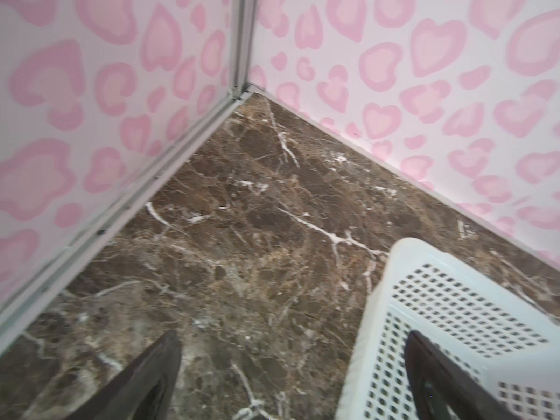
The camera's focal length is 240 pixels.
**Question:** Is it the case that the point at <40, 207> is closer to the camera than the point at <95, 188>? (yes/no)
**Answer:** yes

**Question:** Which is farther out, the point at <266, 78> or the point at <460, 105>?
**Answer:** the point at <266, 78>

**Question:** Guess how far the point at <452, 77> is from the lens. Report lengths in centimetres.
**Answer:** 35.1 cm

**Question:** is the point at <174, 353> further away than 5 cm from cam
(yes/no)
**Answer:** yes

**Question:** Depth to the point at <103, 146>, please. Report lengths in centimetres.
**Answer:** 30.7 cm

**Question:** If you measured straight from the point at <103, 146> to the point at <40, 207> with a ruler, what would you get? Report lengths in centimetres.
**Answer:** 9.1 cm

